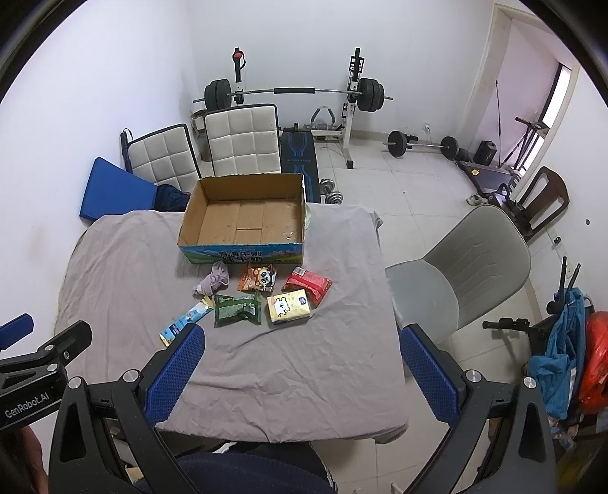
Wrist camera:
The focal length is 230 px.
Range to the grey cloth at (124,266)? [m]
0.576 metres
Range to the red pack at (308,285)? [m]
0.559 metres
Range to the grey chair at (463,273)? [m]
0.808 metres
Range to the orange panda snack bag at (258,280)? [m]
0.565 metres
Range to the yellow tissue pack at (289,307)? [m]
0.523 metres
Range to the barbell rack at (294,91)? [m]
1.448 metres
